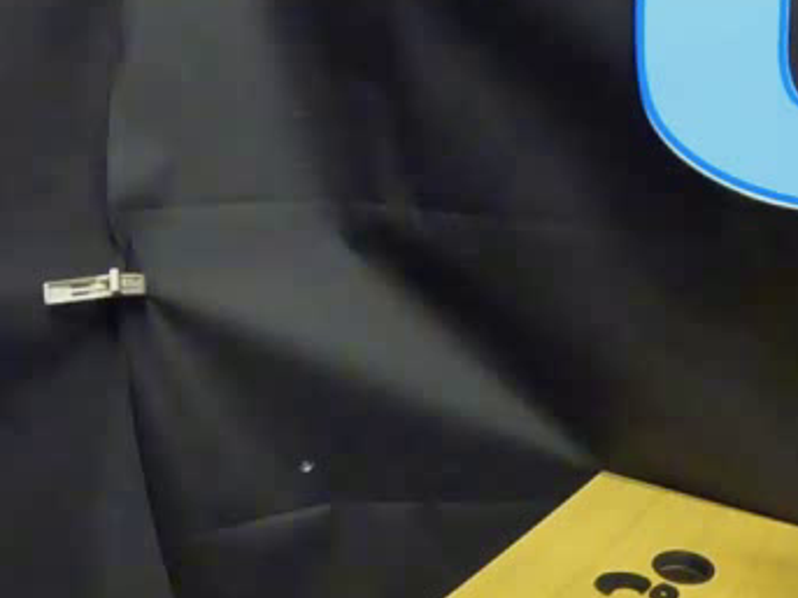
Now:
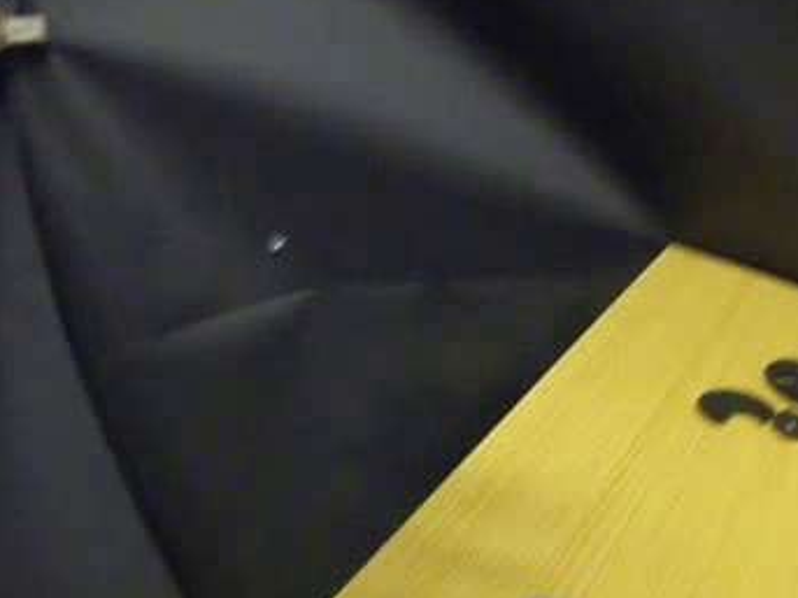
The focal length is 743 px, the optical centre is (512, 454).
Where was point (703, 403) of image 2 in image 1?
[598, 582]
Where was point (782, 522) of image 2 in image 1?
out of view
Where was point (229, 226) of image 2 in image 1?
[273, 451]
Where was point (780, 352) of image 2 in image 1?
[669, 545]
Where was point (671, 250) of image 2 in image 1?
[600, 477]
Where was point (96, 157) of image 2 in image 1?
[180, 389]
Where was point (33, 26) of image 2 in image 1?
[138, 283]
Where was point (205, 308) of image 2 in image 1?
[252, 508]
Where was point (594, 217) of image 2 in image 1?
[542, 452]
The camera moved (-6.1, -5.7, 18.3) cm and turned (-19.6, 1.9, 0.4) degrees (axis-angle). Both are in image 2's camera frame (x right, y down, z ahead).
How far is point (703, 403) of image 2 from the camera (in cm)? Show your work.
In image 1: (598, 582)
Lens distortion: too large to triangulate
Depth by eye: about 42.9 cm
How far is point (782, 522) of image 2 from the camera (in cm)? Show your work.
In image 1: out of view, so can't triangulate
Depth by eye: about 36.3 cm
